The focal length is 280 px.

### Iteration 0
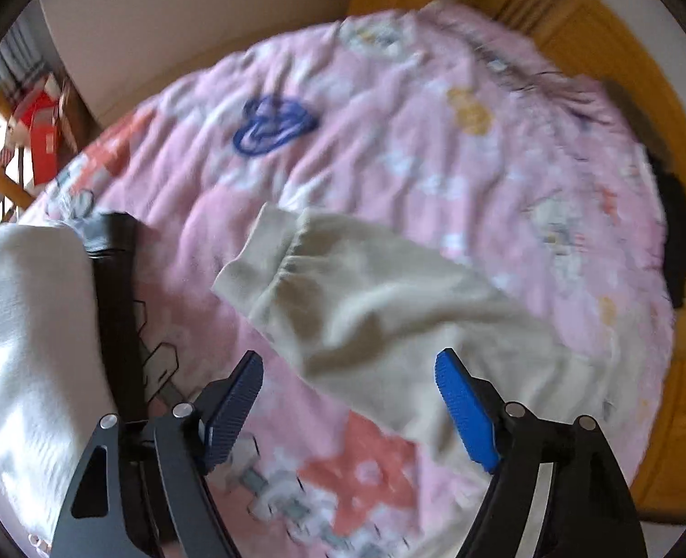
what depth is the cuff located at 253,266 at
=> The range from the camera to the cuff located at 253,266 is 278 mm.

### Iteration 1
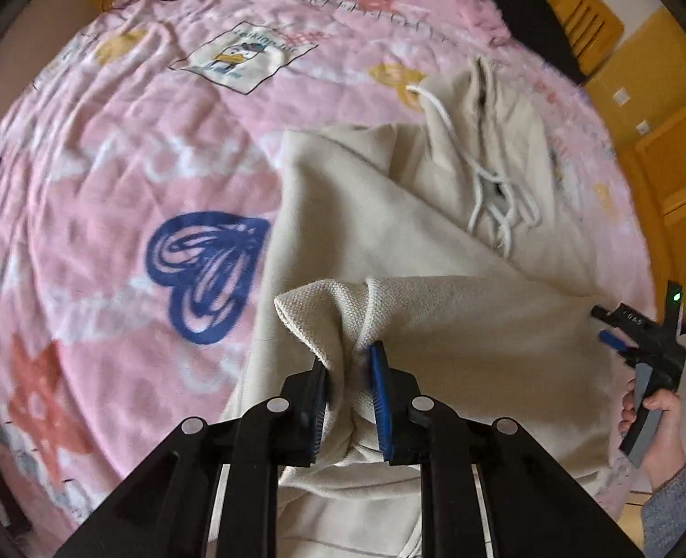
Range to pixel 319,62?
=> From the viewpoint of this photo, pixel 319,62 is 307 mm away.
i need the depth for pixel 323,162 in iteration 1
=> Pixel 323,162 in iteration 1 lies at roughly 220 mm from the camera.

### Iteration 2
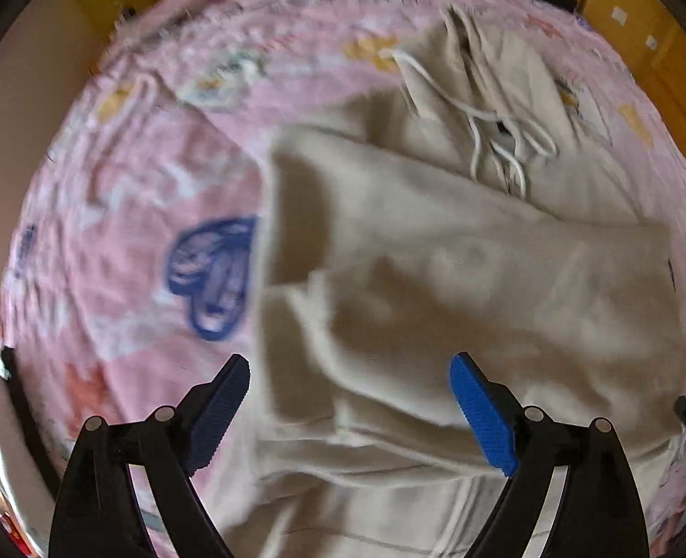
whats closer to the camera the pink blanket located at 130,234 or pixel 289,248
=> Between the pink blanket located at 130,234 and pixel 289,248, the lens is nearest to pixel 289,248.
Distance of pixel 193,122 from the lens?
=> From the lens, pixel 193,122 is about 290 mm away.
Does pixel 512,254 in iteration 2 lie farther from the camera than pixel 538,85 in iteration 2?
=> No.
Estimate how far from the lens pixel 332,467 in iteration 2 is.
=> Pixel 332,467 in iteration 2 sits 160 mm from the camera.
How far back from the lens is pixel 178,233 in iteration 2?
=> The estimated depth of pixel 178,233 in iteration 2 from the camera is 245 mm.
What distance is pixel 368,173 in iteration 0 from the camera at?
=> The depth at pixel 368,173 in iteration 0 is 340 mm.
